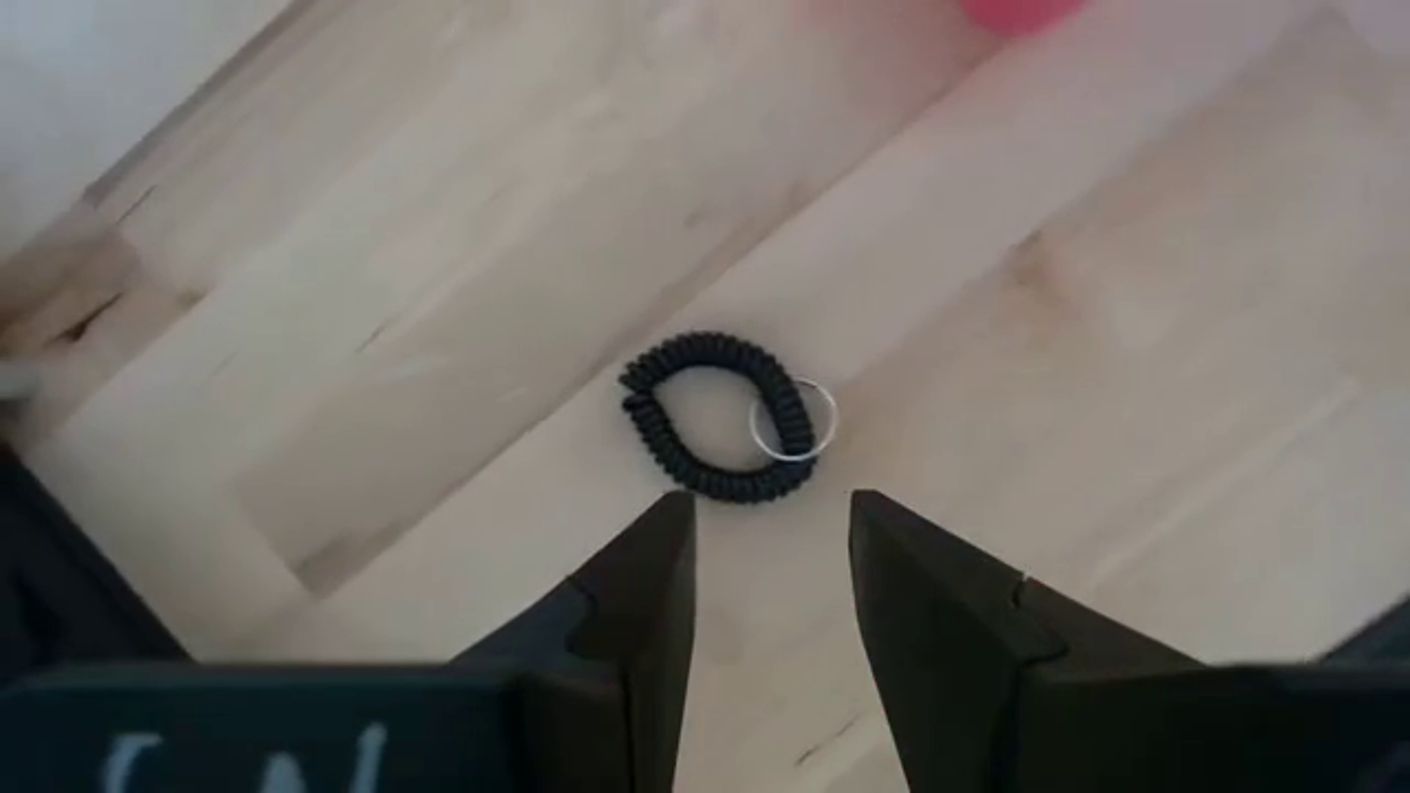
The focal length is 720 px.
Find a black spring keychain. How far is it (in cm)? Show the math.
Pixel: (717, 351)
Edges: (634, 362), (811, 473)
Span in the image = √((811 - 634)² + (473 - 362)²) = 209 px
Real span ≈ 6.1 cm
Depth = focal length · real span / span in the image = 720 · 6.1 / 209 = 21.0 cm
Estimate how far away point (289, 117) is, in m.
0.202
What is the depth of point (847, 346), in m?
0.211
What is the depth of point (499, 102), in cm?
20.3
